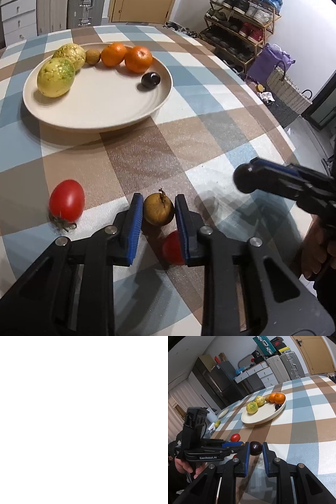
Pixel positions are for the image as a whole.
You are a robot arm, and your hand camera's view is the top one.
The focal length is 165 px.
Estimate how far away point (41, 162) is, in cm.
13.2
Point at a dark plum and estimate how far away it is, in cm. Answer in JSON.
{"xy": [151, 80], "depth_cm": 20.3}
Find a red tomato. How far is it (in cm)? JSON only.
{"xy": [67, 200], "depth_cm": 10.2}
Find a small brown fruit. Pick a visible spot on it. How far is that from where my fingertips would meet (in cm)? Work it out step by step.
Where the fingertips would meet: pixel (158, 198), depth: about 13.1 cm
Small brown fruit: pixel (158, 209), depth: about 11.5 cm
Forward = object depth - fingertip depth = 11.5 - 13.1 = -1.6 cm
Right of the fingertips: about 0.0 cm
Down from the fingertips: about 0.4 cm
Straight-line distance = sqrt(forward^2 + right^2 + down^2) = sqrt((-1.6)^2 + 0.0^2 + 0.4^2) = 1.6 cm
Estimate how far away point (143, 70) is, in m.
0.222
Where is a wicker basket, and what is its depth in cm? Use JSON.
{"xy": [287, 91], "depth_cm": 73.0}
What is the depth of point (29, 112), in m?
0.154
